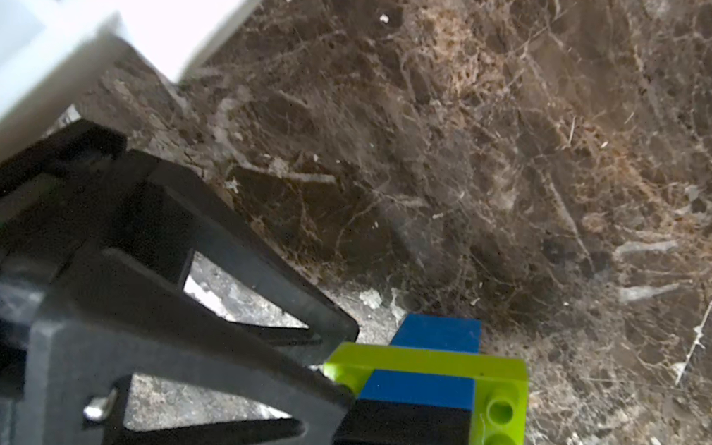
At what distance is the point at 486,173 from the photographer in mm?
186

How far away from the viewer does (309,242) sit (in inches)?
8.32

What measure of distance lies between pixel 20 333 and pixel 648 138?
0.636 ft

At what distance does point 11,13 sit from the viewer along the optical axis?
0.11 meters

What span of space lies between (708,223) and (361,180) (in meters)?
0.14

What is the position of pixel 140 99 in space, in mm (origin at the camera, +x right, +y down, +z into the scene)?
(-87, -47, 229)

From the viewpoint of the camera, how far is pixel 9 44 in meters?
0.11

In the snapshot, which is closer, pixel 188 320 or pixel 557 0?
pixel 188 320

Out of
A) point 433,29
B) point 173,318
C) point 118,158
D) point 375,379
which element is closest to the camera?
point 173,318

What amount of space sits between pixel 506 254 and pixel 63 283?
5.61 inches

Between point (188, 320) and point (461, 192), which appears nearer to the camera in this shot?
point (188, 320)

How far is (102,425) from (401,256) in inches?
4.53

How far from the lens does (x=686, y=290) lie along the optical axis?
0.17 m

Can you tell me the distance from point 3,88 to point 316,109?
0.12m

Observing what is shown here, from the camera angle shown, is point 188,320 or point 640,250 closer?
point 188,320

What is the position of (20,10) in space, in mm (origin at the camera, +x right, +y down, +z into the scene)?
(-60, -36, 105)

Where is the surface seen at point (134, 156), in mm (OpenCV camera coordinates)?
(-64, -17, 161)

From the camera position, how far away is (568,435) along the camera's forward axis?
0.18 m

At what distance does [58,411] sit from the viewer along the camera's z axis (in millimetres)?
112

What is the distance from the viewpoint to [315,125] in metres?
0.21

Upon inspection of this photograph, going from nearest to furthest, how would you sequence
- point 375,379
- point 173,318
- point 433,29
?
point 173,318 → point 375,379 → point 433,29

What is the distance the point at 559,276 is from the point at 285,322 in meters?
0.12

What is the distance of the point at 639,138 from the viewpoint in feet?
0.55
